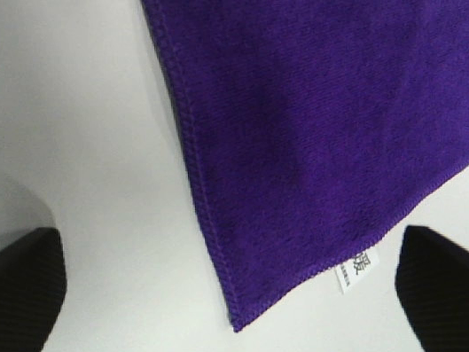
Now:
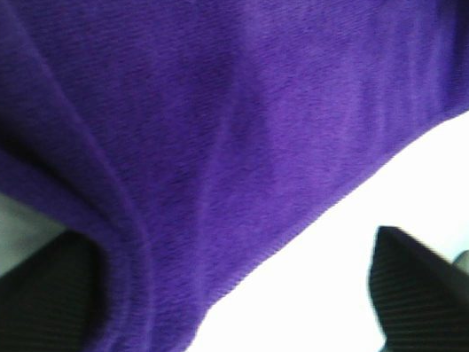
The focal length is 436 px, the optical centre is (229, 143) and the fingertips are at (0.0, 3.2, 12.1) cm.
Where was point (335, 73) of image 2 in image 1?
out of view
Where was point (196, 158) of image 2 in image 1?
[387, 97]
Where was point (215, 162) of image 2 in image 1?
[399, 104]
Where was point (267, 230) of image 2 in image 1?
[428, 168]
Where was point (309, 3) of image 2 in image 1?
out of view
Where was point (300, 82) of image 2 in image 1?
[458, 51]
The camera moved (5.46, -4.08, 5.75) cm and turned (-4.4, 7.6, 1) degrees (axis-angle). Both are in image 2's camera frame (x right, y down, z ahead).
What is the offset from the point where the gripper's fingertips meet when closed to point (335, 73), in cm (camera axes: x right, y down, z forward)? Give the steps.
Match in image 1: out of view, so can't triangulate
Estimated depth ≈ 18.5 cm
Right of the camera = (x − centre x) × depth ÷ focal length = (335 − 229) × 18.5 ÷ 436 = 4.5 cm
Down from the camera = (y − centre y) × depth ÷ focal length = (73 − 143) × 18.5 ÷ 436 = -3.0 cm
From the fingertips = (right, down, depth) − fingertips = (4.5, -3.0, 18.5) − (0.0, 3.2, 12.1) = (4.5, -6.2, 6.4) cm
Between the fingers? no
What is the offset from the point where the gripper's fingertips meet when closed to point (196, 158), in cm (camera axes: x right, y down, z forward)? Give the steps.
Match in image 1: (387, 97)
Lens distortion: small
With the camera's turn undone = (387, 97) rotated by (4.4, -7.6, -1) degrees = (324, 63)
Disparity in x = 324 − 196 = 128 px
Pixels from centre = 324 − 229 = 95 px
Depth = (focal length × move right − pixels from centre × move ahead) ÷ disparity = (436 × 5.46 − 95 × 5.75) ÷ 128 = (2380.56 − 546.25) ÷ 128 = 1834.31 ÷ 128 = 14.3 cm
Right of the camera = (x − centre x) × depth ÷ focal length = (196 − 229) × 14.3 ÷ 436 = -1.1 cm
Down from the camera = (y − centre y) × depth ÷ focal length = (158 − 143) × 14.3 ÷ 436 = 0.5 cm
From the fingertips = (right, down, depth) − fingertips = (-1.1, 0.5, 14.3) − (0.0, 3.2, 12.1) = (-1.1, -2.7, 2.2) cm
Between the fingers? no
